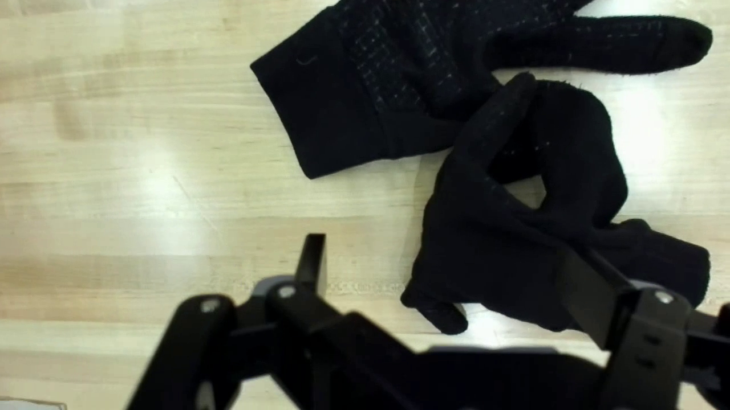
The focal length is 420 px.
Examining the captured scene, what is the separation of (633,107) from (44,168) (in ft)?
1.195

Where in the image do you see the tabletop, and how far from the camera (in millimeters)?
(159,205), 277 millimeters

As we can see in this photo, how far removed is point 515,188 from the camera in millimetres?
238

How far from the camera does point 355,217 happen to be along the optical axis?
25.9 centimetres

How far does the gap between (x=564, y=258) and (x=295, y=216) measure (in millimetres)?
162

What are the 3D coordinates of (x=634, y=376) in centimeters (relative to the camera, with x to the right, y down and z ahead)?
(5.0, 3.2, 7.8)

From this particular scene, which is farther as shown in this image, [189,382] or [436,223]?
[436,223]

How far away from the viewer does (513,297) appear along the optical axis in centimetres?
20.7

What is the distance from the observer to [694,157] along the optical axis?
8.68 inches

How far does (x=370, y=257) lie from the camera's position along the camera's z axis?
26.4 cm

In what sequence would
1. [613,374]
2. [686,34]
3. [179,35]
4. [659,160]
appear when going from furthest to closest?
[179,35], [659,160], [686,34], [613,374]

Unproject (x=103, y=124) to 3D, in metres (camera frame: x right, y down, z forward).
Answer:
(-0.168, -0.052, 0.268)

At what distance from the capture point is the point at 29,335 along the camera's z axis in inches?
12.67

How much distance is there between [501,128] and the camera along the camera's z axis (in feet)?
0.647

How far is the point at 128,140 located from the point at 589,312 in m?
0.272

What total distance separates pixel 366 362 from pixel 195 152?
22.1cm

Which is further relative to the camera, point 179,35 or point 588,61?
point 179,35

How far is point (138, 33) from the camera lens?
0.821 ft
